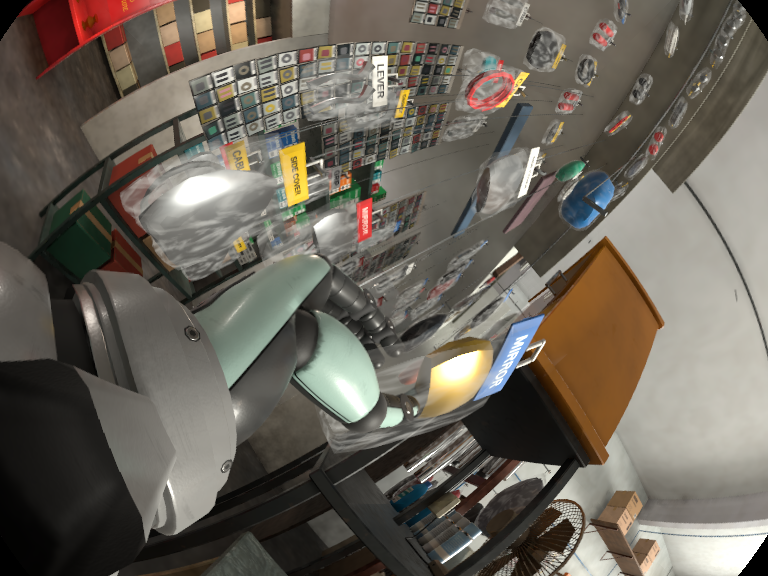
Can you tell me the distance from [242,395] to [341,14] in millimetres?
2751

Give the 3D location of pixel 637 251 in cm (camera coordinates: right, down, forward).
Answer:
(256.1, -36.9, 192.7)

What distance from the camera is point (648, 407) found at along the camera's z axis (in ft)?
7.268

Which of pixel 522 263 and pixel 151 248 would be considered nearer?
pixel 151 248

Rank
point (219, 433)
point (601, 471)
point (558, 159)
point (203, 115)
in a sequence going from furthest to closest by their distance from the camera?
point (601, 471), point (558, 159), point (203, 115), point (219, 433)

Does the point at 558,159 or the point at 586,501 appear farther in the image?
the point at 586,501

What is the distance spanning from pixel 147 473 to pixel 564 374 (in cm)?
63.0

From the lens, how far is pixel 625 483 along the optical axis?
240.6 centimetres

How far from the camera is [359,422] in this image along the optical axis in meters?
0.102

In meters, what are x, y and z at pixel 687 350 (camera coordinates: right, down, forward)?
(3.294, 0.678, 1.604)

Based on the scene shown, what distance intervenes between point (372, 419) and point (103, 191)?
1296mm

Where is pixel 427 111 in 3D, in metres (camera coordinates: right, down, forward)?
(0.227, -0.923, 1.224)

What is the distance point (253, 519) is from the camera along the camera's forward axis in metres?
0.308

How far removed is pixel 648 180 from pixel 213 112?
3.111 meters

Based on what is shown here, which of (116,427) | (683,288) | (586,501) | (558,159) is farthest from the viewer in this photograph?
(586,501)

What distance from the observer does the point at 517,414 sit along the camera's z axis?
21.76 inches

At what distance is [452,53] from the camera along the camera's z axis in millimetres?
966

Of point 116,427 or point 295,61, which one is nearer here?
point 116,427

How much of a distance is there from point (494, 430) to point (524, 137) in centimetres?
128.5

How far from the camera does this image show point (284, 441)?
2377 millimetres

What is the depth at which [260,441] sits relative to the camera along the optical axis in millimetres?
2330

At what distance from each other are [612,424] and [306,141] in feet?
5.977

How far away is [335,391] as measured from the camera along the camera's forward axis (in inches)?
3.55
